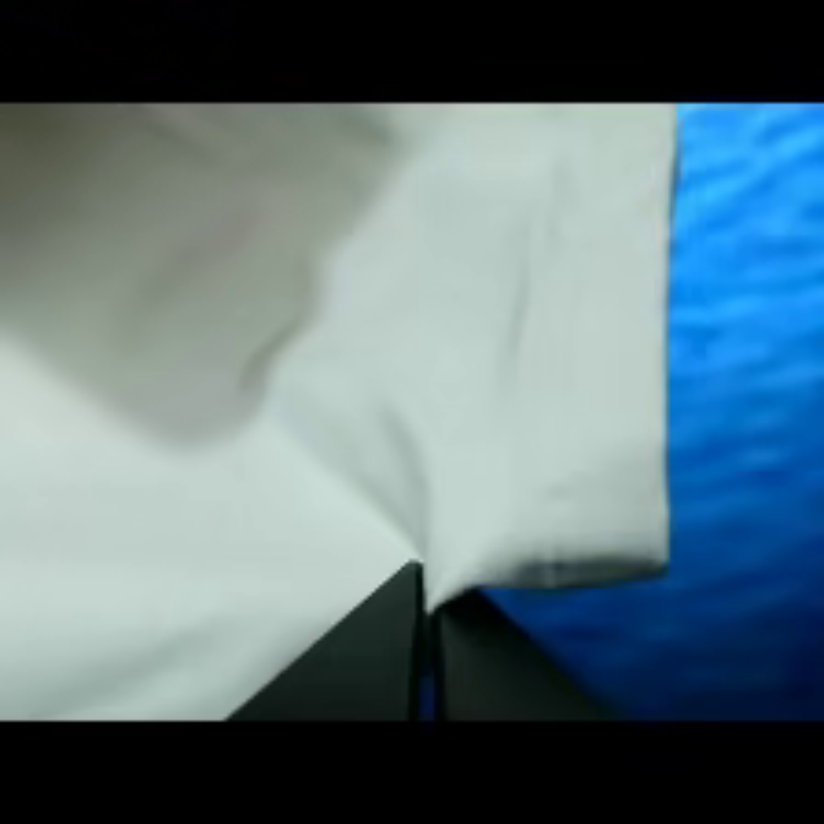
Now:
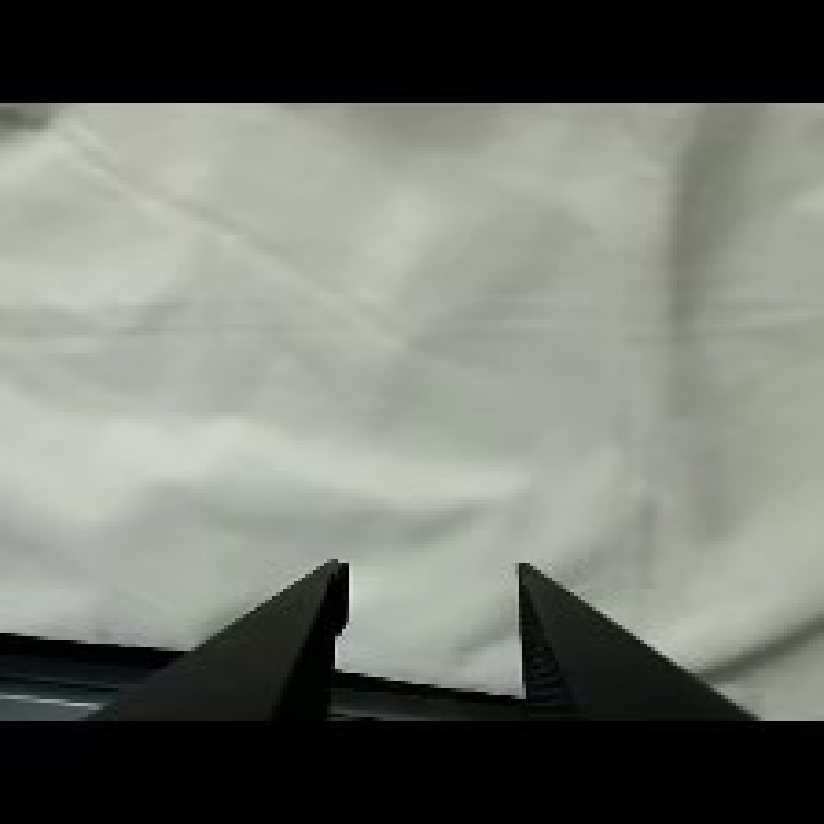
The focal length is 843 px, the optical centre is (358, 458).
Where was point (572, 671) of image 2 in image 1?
on the gripper
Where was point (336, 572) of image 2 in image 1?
on the gripper
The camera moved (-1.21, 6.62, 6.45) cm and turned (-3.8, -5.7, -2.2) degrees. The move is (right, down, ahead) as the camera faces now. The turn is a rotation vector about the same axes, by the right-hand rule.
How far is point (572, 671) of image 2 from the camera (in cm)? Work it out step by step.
Same point in image 1: it moves with the camera, so can't triangulate
Estimated depth ~ 12.2 cm
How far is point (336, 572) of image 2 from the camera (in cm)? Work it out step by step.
Same point in image 1: it moves with the camera, so can't triangulate
Estimated depth ~ 16.0 cm
